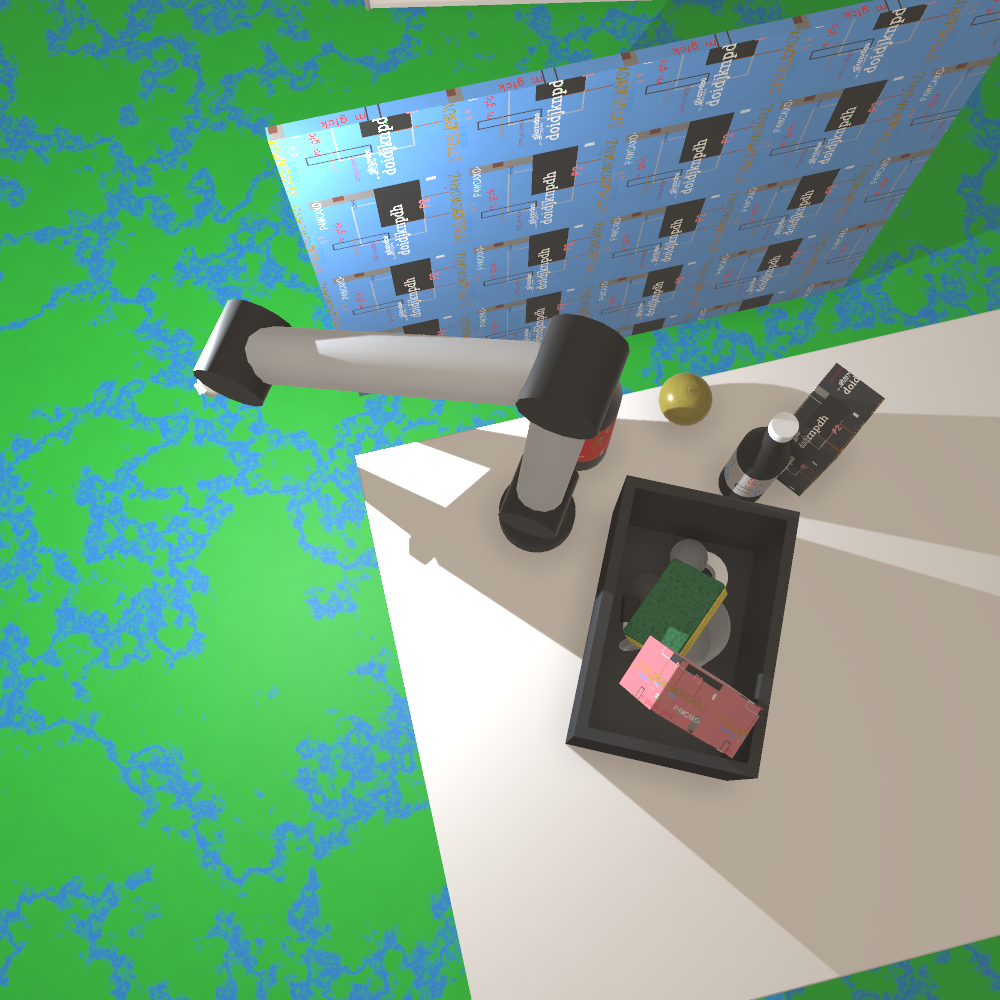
> Checking: how far is the ball seen at (690, 553) from the box seen at (690, 697) (metres)?
0.25 meters
> depth of the sponge seen at (676, 608)
(in metres)
1.23 meters
> The ball seen at (690, 553) is how far from the camera (metres)?
1.33 meters
